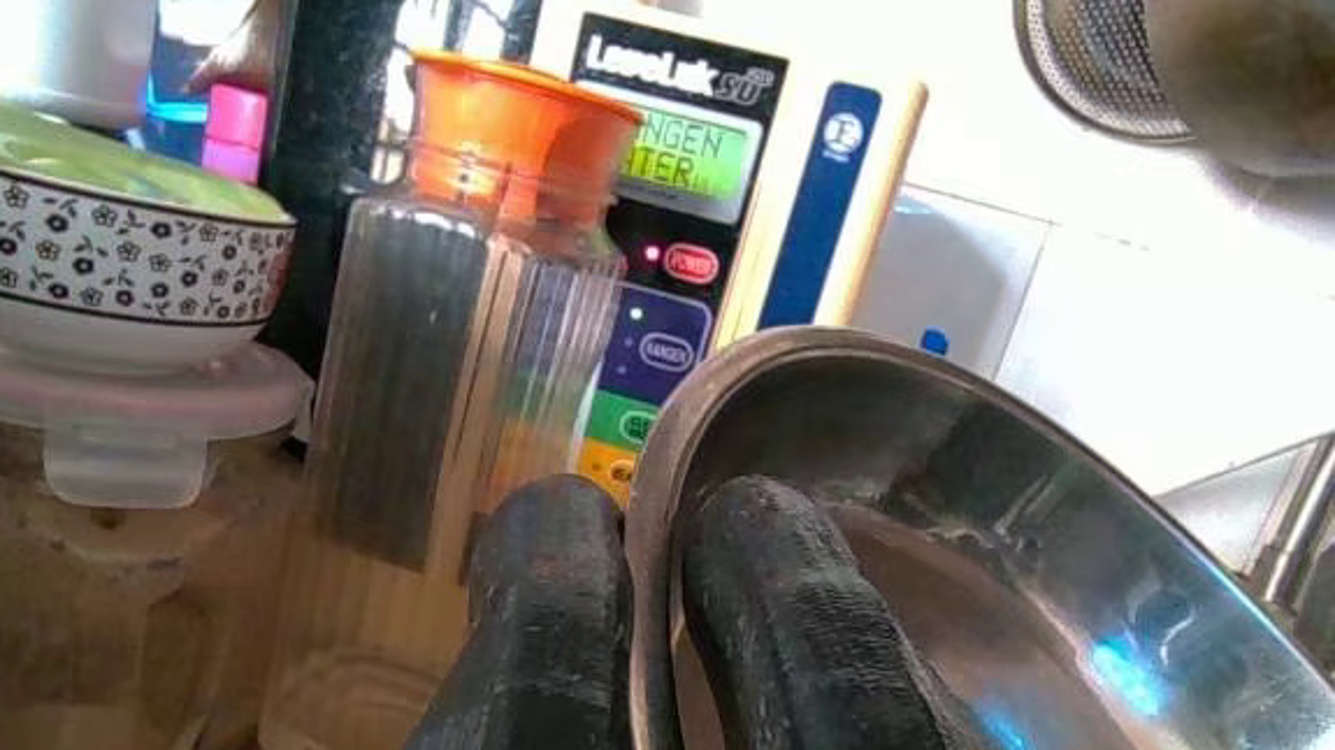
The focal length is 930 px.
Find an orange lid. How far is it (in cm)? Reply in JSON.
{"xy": [549, 138], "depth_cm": 26.2}
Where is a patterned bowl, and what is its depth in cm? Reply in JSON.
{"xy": [77, 275], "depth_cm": 22.6}
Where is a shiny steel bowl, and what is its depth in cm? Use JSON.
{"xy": [1157, 718], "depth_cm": 19.6}
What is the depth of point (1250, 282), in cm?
47.6
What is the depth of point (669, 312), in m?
0.334
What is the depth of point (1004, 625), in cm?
19.8
